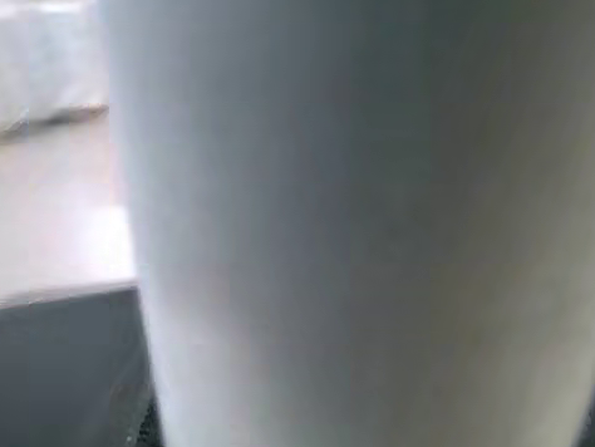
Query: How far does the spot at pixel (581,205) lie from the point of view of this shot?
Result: Approximately 0.042 meters.
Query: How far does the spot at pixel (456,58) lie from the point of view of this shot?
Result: Approximately 0.033 meters.
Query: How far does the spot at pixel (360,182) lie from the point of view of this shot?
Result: Approximately 0.038 meters.
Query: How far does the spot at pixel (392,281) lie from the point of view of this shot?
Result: Approximately 0.042 meters.
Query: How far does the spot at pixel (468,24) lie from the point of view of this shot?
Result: Approximately 0.032 meters.
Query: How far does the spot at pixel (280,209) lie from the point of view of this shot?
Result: Approximately 0.040 meters.
